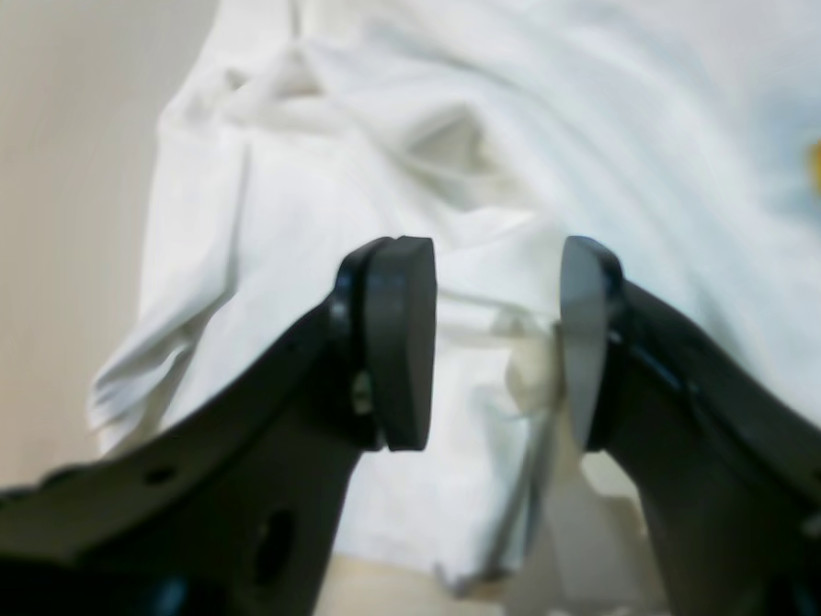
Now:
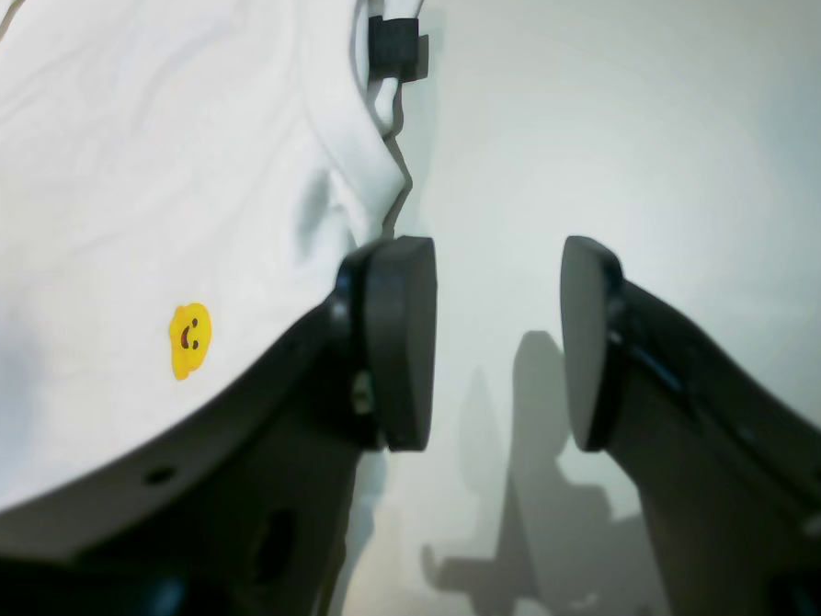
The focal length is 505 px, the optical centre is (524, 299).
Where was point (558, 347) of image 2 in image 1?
hidden
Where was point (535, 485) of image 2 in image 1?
hidden
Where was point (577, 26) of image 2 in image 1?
out of view
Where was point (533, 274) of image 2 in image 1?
[711, 274]
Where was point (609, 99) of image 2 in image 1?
[814, 80]
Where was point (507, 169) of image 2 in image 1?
[685, 156]
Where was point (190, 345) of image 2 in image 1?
hidden
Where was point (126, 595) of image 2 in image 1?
on the gripper
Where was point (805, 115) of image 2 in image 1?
out of view
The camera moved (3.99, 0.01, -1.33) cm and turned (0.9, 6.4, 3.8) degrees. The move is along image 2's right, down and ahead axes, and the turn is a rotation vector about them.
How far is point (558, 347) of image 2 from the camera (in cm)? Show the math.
Match in image 1: hidden, so can't triangulate
Estimated depth ~ 18.7 cm
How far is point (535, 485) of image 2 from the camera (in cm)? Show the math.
Match in image 1: hidden, so can't triangulate
Estimated depth ~ 18.5 cm
